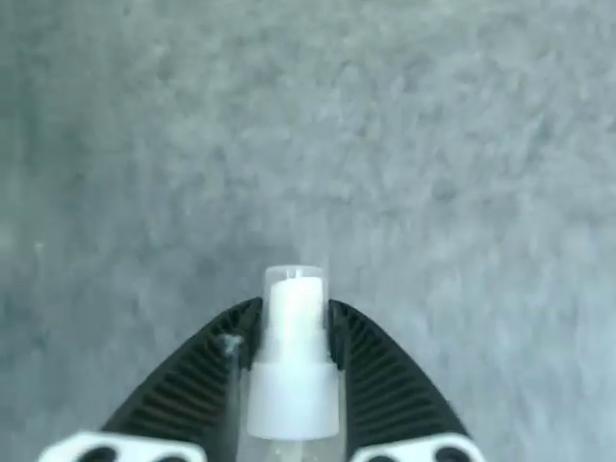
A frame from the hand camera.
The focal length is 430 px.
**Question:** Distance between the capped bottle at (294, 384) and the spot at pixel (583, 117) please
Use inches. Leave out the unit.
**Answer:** 4.5

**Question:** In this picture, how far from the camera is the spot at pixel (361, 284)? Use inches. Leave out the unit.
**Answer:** 5.2

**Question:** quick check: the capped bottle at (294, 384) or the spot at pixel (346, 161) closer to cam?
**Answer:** capped bottle at (294, 384)

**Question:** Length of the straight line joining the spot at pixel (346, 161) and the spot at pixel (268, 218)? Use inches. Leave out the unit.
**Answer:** 1.2

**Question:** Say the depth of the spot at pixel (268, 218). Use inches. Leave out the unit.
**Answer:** 5.3

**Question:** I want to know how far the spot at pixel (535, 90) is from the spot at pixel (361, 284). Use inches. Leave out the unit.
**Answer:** 3.1

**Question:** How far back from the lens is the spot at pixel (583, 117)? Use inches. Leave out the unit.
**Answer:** 5.2

